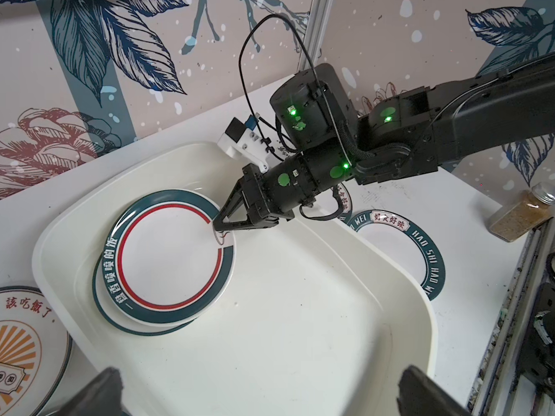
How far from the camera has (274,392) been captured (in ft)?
1.16

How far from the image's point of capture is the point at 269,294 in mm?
432

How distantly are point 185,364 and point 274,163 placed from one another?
0.28 m

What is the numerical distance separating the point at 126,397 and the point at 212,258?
0.20 m

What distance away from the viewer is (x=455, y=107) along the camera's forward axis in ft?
0.85

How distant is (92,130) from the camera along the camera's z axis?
52.4 centimetres

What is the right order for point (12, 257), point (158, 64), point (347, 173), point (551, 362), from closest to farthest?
point (347, 173), point (12, 257), point (551, 362), point (158, 64)

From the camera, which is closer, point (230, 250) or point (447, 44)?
point (230, 250)

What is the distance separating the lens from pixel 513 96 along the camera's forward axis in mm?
239

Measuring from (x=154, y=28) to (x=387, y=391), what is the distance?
66.2cm

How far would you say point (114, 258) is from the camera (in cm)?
38.2

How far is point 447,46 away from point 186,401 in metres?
0.80

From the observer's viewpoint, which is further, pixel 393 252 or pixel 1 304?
pixel 393 252

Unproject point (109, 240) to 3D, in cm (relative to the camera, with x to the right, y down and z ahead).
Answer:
(-24.4, 4.4, 39.2)

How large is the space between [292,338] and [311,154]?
24.1 cm

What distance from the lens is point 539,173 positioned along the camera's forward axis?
659 millimetres

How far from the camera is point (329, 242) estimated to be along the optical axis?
0.45 metres

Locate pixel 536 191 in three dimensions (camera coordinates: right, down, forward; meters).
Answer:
(0.466, -0.027, 0.545)

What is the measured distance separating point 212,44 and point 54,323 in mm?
579

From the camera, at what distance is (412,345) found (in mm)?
375

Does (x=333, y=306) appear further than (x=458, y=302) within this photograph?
No

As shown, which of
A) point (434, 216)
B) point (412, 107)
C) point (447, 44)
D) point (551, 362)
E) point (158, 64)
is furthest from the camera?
point (447, 44)

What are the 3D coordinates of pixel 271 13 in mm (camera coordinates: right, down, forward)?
(-18, -447, 712)
